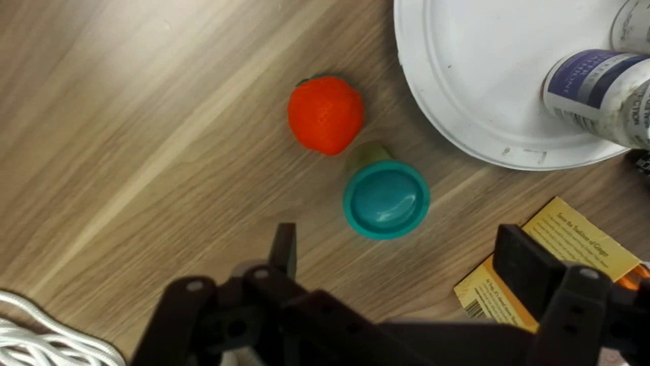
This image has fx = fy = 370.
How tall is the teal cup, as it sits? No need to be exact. 2 in
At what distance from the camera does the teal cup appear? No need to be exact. 9 in
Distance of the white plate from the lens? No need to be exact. 9 in
